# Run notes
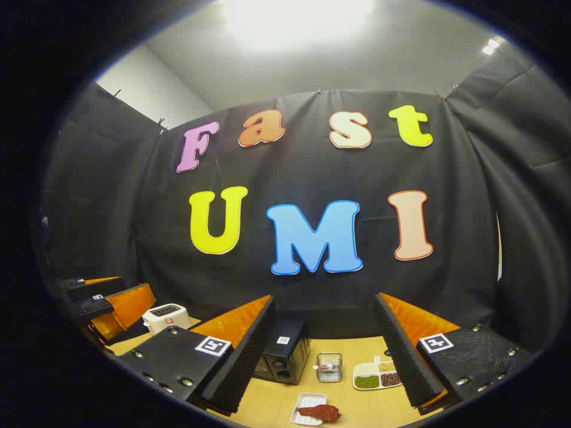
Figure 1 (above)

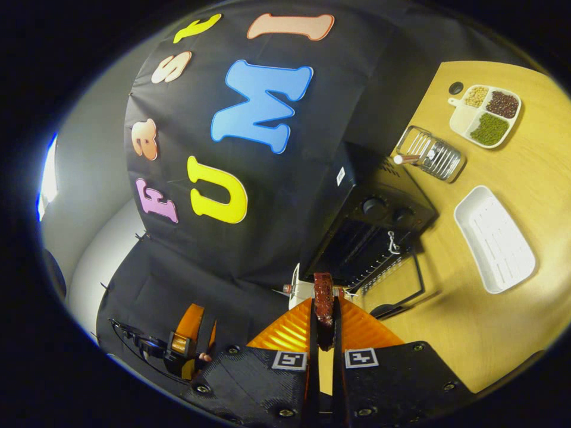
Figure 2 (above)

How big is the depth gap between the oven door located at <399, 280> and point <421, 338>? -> About 134 mm further away.
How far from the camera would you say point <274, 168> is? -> 654 mm.
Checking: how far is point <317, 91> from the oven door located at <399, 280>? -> roughly 607 mm
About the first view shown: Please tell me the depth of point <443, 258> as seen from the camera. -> About 520 mm.
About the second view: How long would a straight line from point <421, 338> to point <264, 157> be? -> About 710 mm, straight-line.
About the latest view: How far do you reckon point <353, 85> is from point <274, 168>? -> 408 mm or so.
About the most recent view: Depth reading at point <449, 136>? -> About 256 mm.
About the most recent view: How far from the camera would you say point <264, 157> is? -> Approximately 634 mm.
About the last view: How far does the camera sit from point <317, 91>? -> Looks like 448 mm.
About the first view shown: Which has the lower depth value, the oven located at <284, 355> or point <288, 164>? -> I'd say the oven located at <284, 355>.
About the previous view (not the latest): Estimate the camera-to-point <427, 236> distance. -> Maybe 561 mm.
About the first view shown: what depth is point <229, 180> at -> Close to 818 mm.
